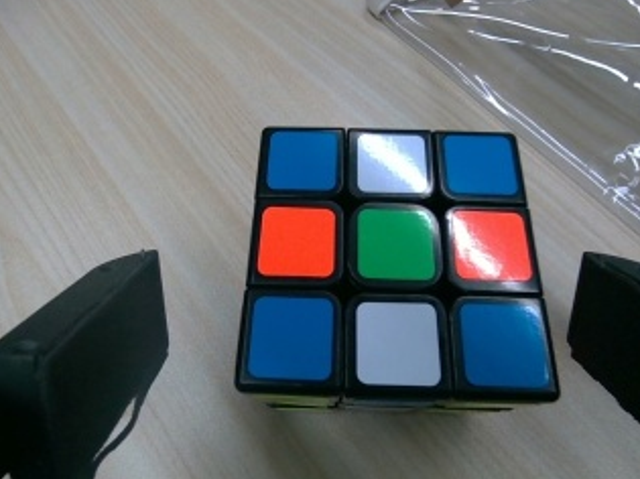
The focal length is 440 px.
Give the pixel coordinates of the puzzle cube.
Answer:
[395,262]

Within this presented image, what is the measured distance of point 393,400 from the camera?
3.01 inches

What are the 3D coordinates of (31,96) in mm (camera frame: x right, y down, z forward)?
(-114, -57, 175)

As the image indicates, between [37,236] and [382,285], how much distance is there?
5.01 inches

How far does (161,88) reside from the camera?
17.6 centimetres

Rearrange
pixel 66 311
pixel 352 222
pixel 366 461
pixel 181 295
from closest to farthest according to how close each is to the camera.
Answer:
pixel 66 311 → pixel 352 222 → pixel 366 461 → pixel 181 295

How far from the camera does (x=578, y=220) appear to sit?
14.9 centimetres

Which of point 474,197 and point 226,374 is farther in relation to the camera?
point 226,374

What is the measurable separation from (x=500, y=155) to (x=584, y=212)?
0.078 meters

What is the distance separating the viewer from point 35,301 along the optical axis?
0.461ft

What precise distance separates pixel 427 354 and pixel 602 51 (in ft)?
0.570

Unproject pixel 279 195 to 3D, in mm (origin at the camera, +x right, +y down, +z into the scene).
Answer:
(-8, -9, 90)

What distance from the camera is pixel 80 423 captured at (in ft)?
0.206

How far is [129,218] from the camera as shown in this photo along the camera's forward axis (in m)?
0.152

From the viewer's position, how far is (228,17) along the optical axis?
0.192 m

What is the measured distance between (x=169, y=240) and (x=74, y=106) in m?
0.074

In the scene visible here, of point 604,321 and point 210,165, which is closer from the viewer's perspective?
point 604,321

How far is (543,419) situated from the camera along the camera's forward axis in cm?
12.4
